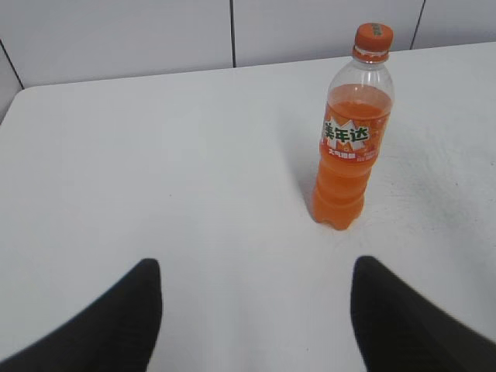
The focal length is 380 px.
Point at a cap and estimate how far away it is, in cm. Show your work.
Pixel: (373, 36)
Opposite edges: (368, 62), (377, 23)
Apparent span = sqrt((377 - 368)^2 + (62 - 23)^2) = 40 px
Real span: about 3.3 cm
Depth = focal length * real span / apparent span = 380 * 3.3 / 40 = 31.4 cm
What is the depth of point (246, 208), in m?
0.481
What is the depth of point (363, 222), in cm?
46.4
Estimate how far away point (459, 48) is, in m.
0.792
